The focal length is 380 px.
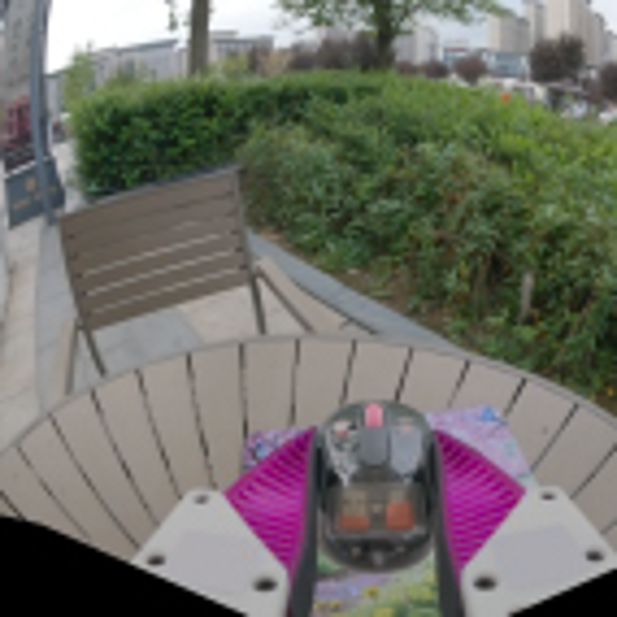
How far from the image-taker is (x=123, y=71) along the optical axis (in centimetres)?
406.4

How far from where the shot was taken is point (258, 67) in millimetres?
4914

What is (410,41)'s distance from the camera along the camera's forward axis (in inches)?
196.86

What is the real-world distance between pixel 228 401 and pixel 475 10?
6.515m

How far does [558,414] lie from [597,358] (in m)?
1.250

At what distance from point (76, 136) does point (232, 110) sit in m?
1.512

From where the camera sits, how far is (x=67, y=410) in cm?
40.1

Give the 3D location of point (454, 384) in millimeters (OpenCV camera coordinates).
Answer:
(163, 89, 407)

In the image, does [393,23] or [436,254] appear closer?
[436,254]

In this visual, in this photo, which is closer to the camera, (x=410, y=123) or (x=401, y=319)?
(x=401, y=319)

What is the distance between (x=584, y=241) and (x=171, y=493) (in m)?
1.517

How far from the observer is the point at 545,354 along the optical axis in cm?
136.7

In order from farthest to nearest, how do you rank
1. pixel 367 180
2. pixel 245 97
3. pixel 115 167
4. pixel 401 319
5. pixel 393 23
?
pixel 393 23 > pixel 245 97 > pixel 115 167 > pixel 367 180 > pixel 401 319

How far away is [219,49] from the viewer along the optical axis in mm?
4542

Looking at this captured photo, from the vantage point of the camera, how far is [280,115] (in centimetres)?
334.8

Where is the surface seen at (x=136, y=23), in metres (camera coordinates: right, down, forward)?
(-2.695, -3.854, 3.738)

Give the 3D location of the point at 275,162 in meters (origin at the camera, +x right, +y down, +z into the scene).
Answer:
(-0.251, -0.988, 2.480)

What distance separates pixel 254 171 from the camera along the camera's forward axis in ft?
8.962

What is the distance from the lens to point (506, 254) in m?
1.516

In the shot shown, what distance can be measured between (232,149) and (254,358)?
10.782 feet

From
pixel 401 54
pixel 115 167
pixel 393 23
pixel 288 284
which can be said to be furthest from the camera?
pixel 401 54

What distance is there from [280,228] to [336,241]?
0.539 meters

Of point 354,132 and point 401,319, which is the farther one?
point 354,132
